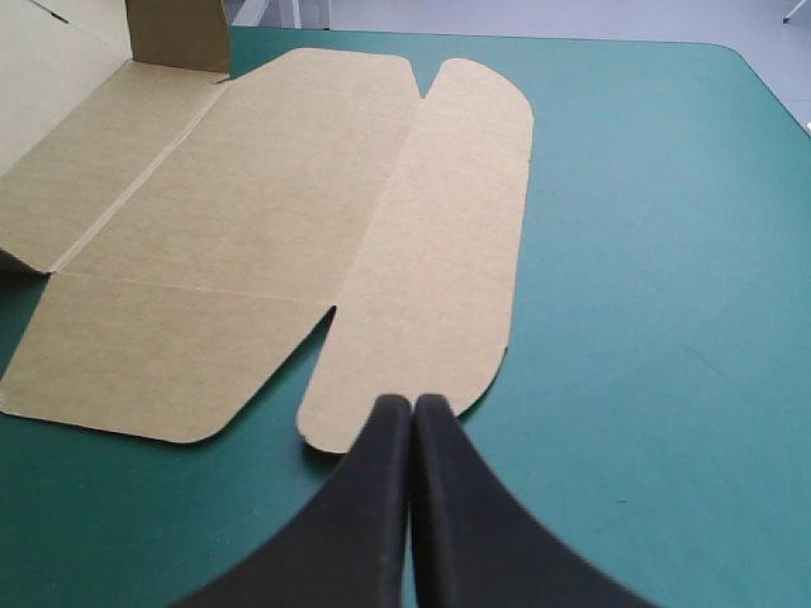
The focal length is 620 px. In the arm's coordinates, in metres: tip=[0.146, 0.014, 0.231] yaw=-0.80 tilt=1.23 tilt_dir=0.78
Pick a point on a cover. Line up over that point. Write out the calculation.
Cover: pixel (437, 241)
Going straight down, the gripper lands: below the picture
Gap right in the picture ≈ 0.019 m
Gap up in the picture ≈ 0.265 m
Picture right, in the arm's axes = (cos(yaw), sin(yaw)) = (cos(-0.80), sin(-0.80)) = (0.697, -0.717)
Picture up, in the arm's axes = (-sin(yaw), cos(yaw)) = (0.717, 0.697)
Move = gap right · picture right + gap up · picture up = 0.019 · (0.697, -0.717) + 0.265 · (0.717, 0.697) = (0.203, 0.171) m
New position = tip + move = (0.146, 0.014) + (0.203, 0.171) = (0.349, 0.185) m
Distance to move = √(0.203² + 0.171²) = 0.265 m
Lined up to begin with (within 0.02 m)? 0.265 ≥ 0.02, so no
